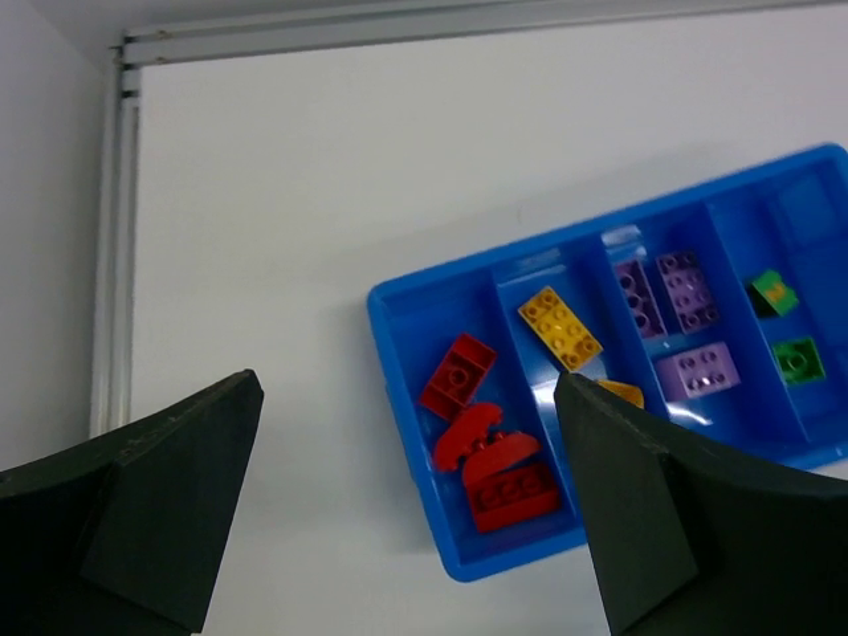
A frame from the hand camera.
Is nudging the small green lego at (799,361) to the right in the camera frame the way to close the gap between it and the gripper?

no

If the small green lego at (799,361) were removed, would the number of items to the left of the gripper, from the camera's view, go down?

no

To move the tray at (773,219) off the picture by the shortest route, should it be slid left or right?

right

